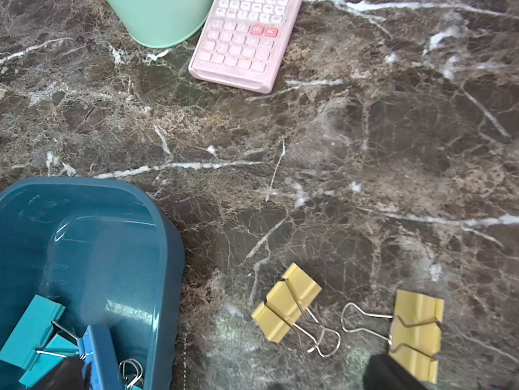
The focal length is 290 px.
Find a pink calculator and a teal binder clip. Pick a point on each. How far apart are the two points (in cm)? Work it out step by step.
Pink calculator: at (240, 49), depth ≈ 25.9 cm
Teal binder clip: at (29, 337), depth ≈ 24.1 cm
Offset in the image plane ≈ 29.0 cm
Depth offset = 25.9 - 24.1 = 1.8 cm
Distance = √(offset in the image plane² + depth offset²) = √(29.0² + 1.8²) = 29.1 cm
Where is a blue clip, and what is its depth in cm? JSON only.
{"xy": [95, 346], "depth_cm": 22.5}
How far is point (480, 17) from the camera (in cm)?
23.1
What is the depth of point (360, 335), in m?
0.21
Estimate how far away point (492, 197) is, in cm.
20.6
